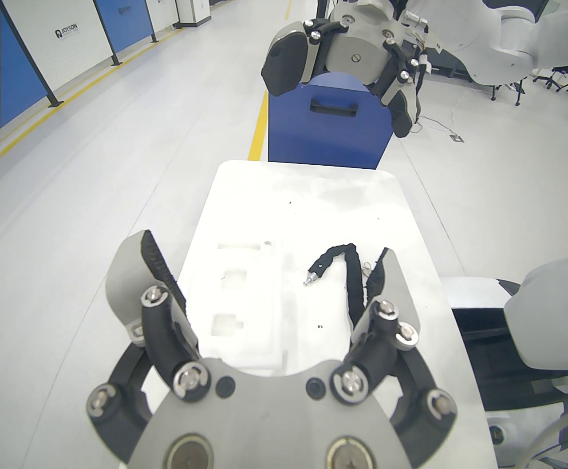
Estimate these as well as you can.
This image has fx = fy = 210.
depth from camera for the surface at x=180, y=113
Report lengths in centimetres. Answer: It's roughly 216.5 cm from the lens.
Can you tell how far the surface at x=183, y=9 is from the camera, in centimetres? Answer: It's 418.4 cm away.
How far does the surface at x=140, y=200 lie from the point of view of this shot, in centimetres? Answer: 143.6 cm, roughly.
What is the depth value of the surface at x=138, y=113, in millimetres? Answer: I'd say 2154 mm.
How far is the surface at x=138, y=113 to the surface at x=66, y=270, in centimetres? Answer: About 183.5 cm, straight-line.
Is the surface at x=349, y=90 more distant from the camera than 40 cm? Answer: yes
